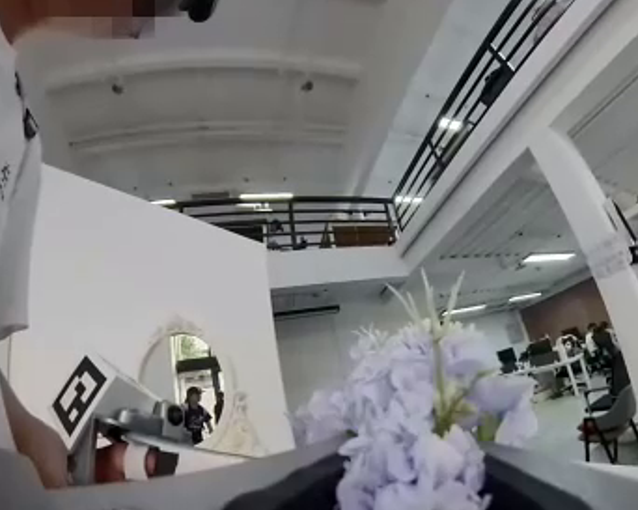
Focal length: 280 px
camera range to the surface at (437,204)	107 inches
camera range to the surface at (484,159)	81 inches
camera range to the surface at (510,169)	73 inches
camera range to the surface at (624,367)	59 inches
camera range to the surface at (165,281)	64 inches
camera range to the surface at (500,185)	80 inches
